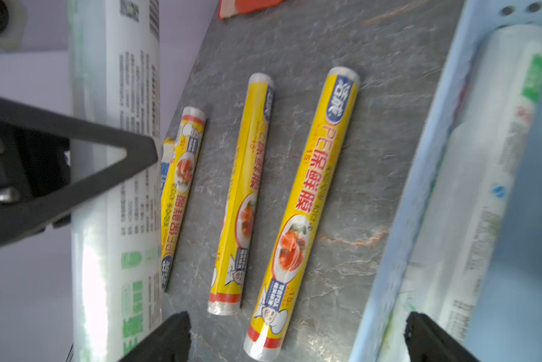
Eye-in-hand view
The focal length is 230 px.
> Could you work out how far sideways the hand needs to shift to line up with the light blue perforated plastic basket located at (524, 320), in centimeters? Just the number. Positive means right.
16.3
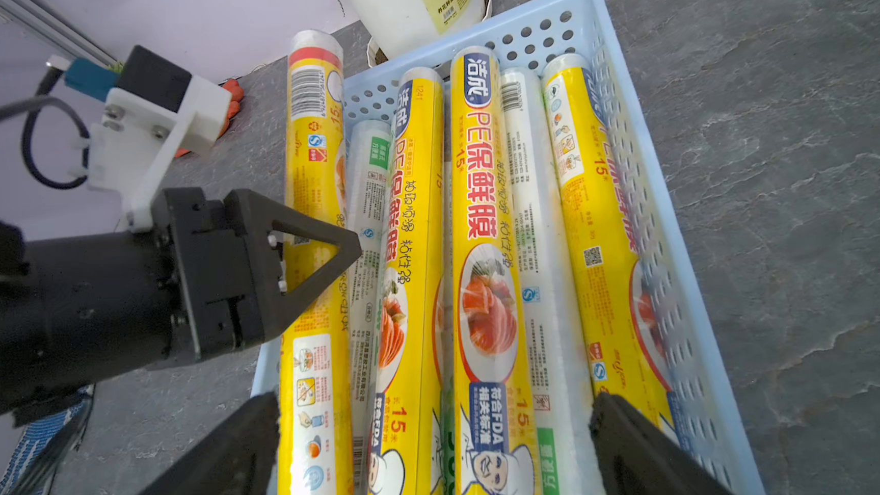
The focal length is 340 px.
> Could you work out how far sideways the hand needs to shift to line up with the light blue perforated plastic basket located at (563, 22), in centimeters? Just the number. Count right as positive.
9.9
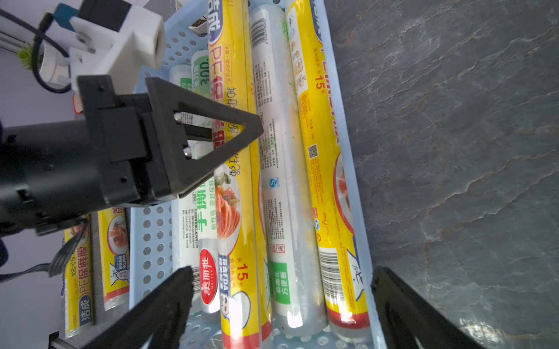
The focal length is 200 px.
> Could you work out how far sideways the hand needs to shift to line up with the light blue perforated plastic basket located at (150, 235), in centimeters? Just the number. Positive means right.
-16.1
